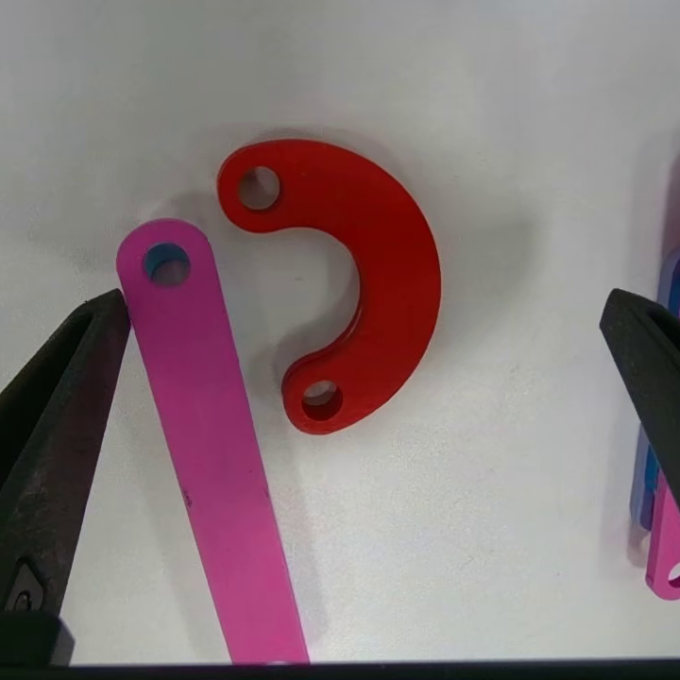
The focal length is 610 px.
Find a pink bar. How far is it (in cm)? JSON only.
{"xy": [201, 426], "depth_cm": 13.5}
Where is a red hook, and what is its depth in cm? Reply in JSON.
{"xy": [400, 280], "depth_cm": 14.1}
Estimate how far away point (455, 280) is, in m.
0.152
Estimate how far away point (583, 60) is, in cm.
14.3
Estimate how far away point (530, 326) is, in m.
0.160
